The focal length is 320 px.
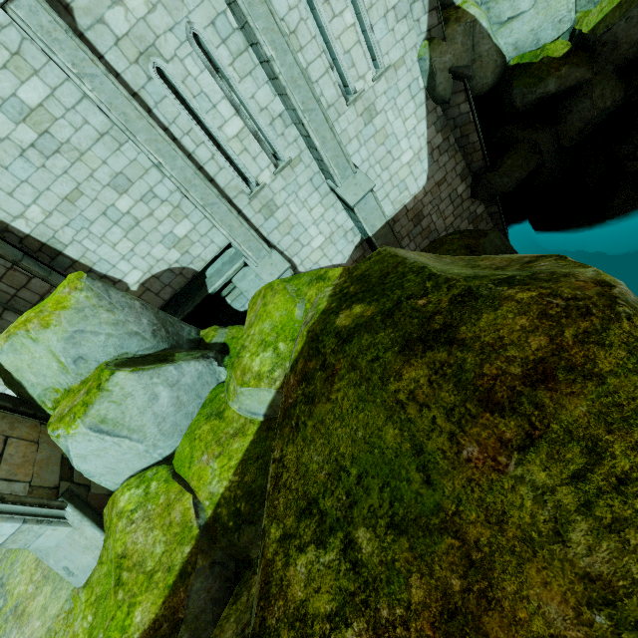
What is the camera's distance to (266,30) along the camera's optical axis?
6152 millimetres

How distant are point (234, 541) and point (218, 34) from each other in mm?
8770

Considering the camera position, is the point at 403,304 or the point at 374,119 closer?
the point at 403,304

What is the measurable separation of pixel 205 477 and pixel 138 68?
288 inches

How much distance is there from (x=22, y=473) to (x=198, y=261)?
243 inches

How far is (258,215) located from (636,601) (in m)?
8.67

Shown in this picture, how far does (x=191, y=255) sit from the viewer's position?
9.16m

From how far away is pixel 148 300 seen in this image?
920 centimetres

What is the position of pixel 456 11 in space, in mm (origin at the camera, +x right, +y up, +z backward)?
(3454, 7750, -8039)

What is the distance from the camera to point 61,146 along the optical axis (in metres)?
6.73

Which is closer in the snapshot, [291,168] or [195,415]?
[195,415]

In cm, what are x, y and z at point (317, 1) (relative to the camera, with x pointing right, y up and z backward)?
(-3, 672, -675)

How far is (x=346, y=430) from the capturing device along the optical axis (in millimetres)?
2137

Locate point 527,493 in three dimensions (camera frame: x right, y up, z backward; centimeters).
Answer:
(96, -80, -146)

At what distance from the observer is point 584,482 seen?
1.37m

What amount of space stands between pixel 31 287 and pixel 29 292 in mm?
130

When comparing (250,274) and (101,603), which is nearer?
(101,603)

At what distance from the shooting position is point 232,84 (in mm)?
6805

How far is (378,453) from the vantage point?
1.93m

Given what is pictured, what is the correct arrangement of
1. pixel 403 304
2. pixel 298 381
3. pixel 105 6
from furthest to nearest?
pixel 105 6 → pixel 298 381 → pixel 403 304

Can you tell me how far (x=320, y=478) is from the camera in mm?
2070

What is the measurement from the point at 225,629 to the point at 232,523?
1950 mm

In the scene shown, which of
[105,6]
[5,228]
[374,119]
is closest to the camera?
[105,6]
